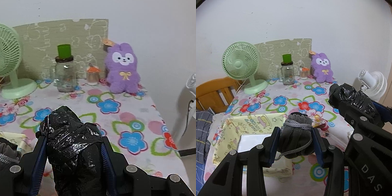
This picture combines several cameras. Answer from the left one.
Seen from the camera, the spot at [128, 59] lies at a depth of 23.1 inches.
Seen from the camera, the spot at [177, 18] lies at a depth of 22.6 inches.
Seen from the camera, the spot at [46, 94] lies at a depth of 22.8 inches.
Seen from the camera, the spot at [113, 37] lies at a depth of 24.7 inches.
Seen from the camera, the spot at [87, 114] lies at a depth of 18.6 inches.
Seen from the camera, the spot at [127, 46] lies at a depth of 24.5 inches.
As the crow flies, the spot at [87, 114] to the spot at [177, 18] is 24.8 inches.
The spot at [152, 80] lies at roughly 29.1 inches from the camera.
